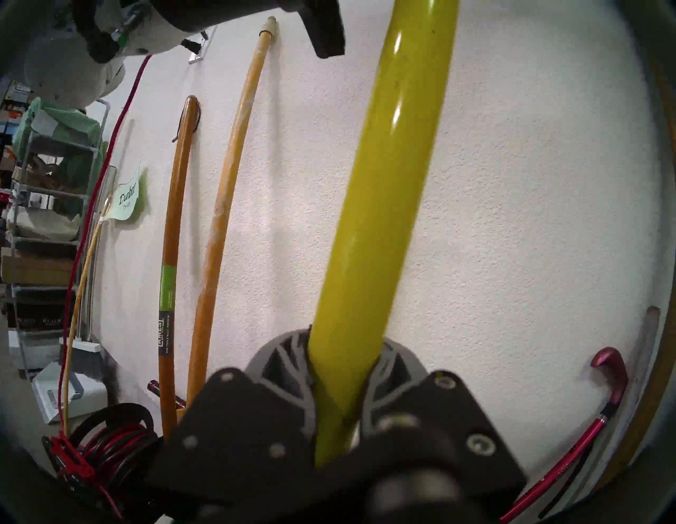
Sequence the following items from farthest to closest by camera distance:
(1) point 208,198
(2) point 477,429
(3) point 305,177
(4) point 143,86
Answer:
1. (4) point 143,86
2. (1) point 208,198
3. (3) point 305,177
4. (2) point 477,429

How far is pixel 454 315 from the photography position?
34.5 centimetres

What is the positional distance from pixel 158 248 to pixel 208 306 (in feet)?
1.298

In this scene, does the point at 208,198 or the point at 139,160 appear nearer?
the point at 208,198

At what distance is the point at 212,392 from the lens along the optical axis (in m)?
0.070

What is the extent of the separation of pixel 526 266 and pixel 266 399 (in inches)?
14.57

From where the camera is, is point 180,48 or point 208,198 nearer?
point 208,198

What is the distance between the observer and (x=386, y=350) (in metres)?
0.101

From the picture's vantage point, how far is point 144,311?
0.648 metres

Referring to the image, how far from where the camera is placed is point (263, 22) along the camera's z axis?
1.659 feet

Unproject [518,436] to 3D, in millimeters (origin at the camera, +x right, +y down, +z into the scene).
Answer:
(260, 255, 300)

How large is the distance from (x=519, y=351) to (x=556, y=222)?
179 millimetres

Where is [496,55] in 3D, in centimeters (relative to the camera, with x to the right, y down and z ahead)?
(24.4, -30.4, 32.1)

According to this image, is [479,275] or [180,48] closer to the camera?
[479,275]

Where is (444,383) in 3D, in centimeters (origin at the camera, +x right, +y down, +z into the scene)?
(3.4, 3.9, 7.6)

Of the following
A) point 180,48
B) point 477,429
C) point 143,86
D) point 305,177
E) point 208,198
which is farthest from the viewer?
point 143,86

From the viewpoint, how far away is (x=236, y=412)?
0.063 meters

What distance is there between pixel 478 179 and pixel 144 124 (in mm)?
914

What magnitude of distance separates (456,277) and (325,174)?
260 millimetres

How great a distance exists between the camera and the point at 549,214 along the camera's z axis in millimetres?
306

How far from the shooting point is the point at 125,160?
0.731 meters

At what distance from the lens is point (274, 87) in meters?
0.481

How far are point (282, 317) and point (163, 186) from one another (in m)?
0.485
